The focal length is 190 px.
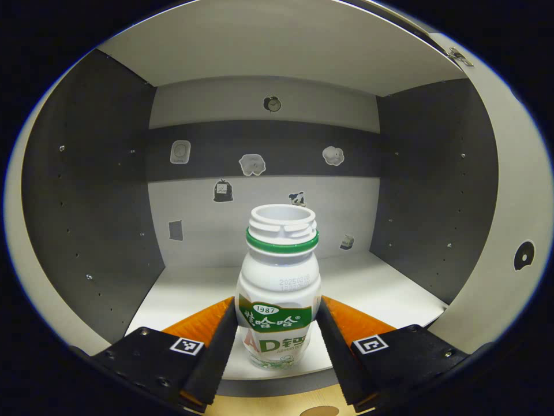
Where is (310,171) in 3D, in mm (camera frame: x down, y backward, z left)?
(-79, -344, -65)

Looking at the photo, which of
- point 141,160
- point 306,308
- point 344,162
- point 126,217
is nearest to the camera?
point 306,308

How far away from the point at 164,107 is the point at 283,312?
39.7 cm

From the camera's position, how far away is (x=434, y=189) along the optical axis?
0.228 meters

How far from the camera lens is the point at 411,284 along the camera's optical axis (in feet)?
0.855

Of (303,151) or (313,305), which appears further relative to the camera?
(303,151)

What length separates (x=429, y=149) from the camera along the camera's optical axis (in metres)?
0.227

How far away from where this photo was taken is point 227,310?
110mm

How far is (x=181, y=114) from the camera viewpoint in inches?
10.56

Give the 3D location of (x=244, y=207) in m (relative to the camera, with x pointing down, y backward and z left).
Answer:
(-0.002, -0.337, 0.060)

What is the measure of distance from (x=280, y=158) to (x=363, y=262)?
31.8 centimetres

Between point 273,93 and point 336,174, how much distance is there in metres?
0.224

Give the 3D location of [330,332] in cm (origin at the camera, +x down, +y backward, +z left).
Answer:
(8.7, -8.6, -3.3)

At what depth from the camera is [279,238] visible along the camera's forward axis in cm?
8.3

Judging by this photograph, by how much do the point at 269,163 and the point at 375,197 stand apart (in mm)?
260

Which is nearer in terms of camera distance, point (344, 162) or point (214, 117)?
point (214, 117)

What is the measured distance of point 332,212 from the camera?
1.228ft

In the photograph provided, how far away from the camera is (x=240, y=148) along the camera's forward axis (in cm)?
30.9

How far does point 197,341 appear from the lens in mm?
68

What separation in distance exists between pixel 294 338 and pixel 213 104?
1.264ft

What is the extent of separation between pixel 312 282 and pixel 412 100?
40.4cm

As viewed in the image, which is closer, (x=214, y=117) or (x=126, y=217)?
(x=126, y=217)

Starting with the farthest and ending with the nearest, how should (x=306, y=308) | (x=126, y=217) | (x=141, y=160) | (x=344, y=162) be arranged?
1. (x=344, y=162)
2. (x=141, y=160)
3. (x=126, y=217)
4. (x=306, y=308)
